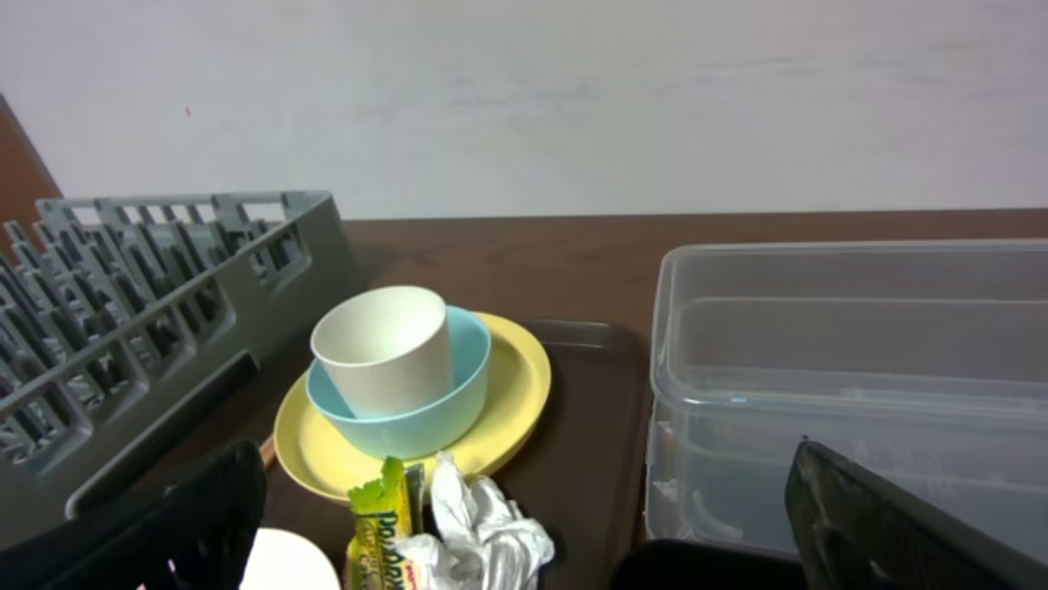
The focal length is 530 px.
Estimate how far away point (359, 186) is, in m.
0.683
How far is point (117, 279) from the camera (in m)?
0.561
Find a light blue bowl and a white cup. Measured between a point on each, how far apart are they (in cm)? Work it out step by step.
Light blue bowl: at (410, 435), depth ~ 30.4 cm
White cup: at (380, 344), depth ~ 32.1 cm
Difference in the image plane ~ 5.4 cm
Depth difference = 32.1 - 30.4 = 1.7 cm
Distance = sqrt(difference in the image plane**2 + depth difference**2) = sqrt(5.4**2 + 1.7**2) = 5.7 cm
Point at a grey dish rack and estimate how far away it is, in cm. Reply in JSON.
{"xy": [194, 302], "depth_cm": 36.8}
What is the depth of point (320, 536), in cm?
28.8
